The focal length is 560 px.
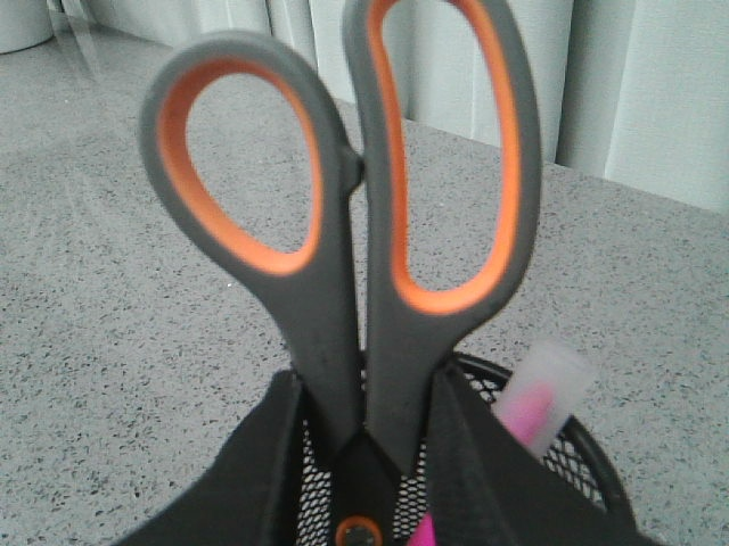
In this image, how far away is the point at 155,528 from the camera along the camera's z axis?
0.065 meters

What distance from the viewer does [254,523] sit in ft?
0.213

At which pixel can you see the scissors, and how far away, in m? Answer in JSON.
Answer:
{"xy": [343, 262], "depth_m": 0.092}

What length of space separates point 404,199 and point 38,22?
938 millimetres

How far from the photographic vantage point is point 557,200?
400mm

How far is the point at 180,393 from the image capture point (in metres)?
0.271

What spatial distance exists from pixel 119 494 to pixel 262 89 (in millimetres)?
497

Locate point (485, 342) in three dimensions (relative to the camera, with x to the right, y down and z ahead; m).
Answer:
(0.060, 0.042, 0.288)

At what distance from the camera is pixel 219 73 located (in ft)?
0.281

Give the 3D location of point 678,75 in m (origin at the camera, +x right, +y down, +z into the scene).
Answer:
(0.190, -0.114, 0.346)

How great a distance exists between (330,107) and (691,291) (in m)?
0.296

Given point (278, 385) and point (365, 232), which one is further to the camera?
point (365, 232)

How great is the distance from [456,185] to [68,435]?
29.9 cm

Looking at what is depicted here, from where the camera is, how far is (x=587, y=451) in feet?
0.421

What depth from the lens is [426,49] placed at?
50.2 cm

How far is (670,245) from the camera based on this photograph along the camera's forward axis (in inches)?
13.73

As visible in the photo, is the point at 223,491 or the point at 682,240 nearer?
the point at 223,491

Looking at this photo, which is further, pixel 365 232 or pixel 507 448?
pixel 365 232
